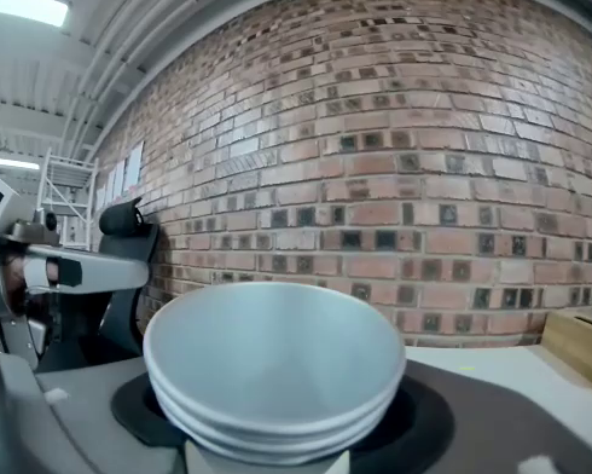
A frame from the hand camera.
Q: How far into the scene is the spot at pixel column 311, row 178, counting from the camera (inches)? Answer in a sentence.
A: Seen from the camera, the spot at pixel column 311, row 178 lies at a depth of 17.7 inches.
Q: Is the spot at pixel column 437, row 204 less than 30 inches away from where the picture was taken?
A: Yep.
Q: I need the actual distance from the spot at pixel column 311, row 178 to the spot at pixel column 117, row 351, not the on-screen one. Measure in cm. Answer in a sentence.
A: As the crow flies, the spot at pixel column 311, row 178 to the spot at pixel column 117, row 351 is 97.2 centimeters.
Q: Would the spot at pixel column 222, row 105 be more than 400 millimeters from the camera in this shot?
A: Yep.
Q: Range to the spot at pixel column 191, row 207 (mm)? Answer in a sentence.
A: The spot at pixel column 191, row 207 has a depth from the camera of 600 millimeters.
